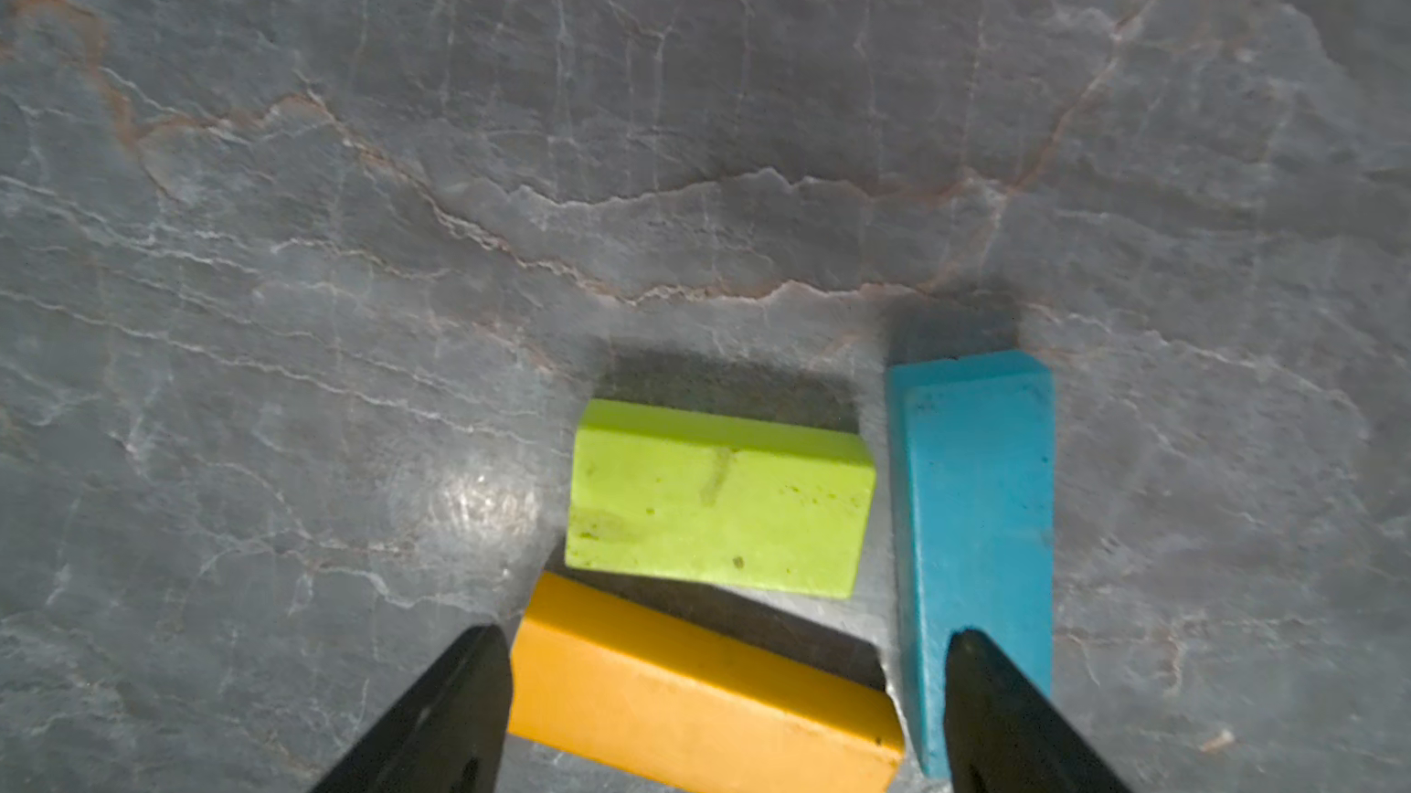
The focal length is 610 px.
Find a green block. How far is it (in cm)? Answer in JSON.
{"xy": [703, 497], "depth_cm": 12.4}
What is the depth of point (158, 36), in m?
0.115
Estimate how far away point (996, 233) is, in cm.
12.6
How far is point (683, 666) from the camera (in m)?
0.135
